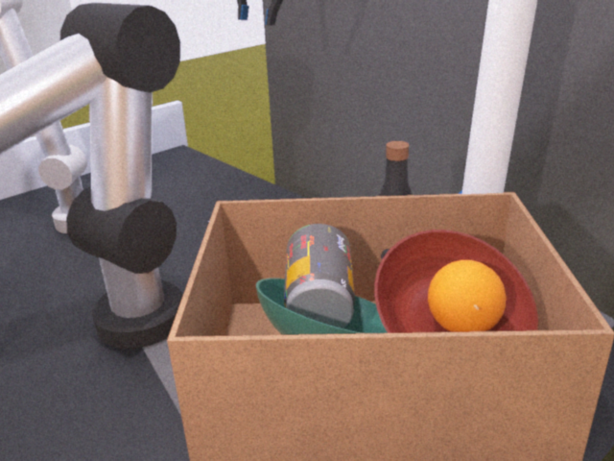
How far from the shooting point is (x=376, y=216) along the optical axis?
802mm

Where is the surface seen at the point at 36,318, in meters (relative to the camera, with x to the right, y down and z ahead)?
(-0.404, 0.131, 0.867)

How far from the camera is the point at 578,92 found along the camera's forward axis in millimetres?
1025

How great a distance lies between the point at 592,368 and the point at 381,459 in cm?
22.3

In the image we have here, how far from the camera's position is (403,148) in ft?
2.560

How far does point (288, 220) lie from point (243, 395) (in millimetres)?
299

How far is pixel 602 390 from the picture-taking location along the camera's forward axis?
698 mm

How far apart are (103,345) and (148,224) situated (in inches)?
7.68

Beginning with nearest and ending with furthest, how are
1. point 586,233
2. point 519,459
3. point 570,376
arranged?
point 570,376
point 519,459
point 586,233

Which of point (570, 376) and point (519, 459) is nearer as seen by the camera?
point (570, 376)

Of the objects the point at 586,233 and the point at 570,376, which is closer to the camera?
the point at 570,376

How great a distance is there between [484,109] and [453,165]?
484 millimetres

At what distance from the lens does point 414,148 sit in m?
1.345

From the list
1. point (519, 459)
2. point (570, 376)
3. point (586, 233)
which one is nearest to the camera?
point (570, 376)

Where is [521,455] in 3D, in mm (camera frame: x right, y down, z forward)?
(216, 227, 598)

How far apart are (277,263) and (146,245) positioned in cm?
19.0

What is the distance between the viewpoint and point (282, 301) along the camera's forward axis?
2.396 feet

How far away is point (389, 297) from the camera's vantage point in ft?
2.122

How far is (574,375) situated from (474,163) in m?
0.375

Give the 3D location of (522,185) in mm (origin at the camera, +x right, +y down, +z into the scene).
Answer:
(425, -88, 1171)

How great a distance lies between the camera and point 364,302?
75.6cm

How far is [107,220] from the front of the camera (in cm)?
72.3
